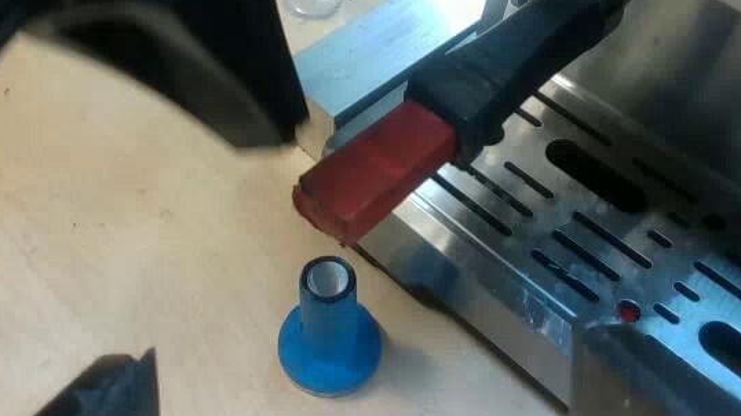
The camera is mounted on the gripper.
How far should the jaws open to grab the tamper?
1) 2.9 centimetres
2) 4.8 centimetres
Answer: 2
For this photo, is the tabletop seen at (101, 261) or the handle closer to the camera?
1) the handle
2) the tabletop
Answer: 1
